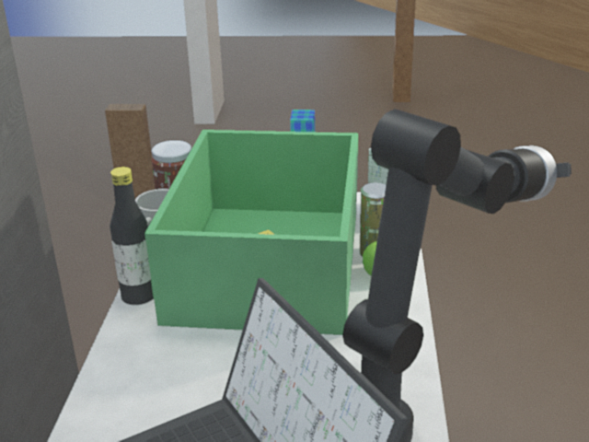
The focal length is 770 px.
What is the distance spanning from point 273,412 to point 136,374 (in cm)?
26.6

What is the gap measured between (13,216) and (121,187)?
1.512ft

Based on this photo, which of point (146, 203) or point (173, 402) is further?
point (146, 203)

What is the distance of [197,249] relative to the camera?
114.6 centimetres

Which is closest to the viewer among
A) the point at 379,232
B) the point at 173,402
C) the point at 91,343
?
the point at 379,232

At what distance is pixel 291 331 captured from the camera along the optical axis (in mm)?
936

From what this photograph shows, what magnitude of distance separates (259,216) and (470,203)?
25.11 inches

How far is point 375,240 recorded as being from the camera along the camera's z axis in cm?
135.3

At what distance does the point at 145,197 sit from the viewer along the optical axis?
4.653ft

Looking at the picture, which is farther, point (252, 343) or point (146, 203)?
point (146, 203)

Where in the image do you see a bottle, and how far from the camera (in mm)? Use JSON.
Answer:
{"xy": [130, 241], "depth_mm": 1217}

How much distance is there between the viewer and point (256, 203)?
1542mm

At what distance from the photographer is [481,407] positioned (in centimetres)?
229.5

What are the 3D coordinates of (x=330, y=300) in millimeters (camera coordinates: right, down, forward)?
(55, 120, 1164)

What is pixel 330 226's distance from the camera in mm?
1484

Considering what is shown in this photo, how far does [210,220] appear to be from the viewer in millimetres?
1517

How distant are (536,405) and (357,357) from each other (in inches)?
53.35

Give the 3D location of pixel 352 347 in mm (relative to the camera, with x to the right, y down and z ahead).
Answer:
(70, 154, 935)
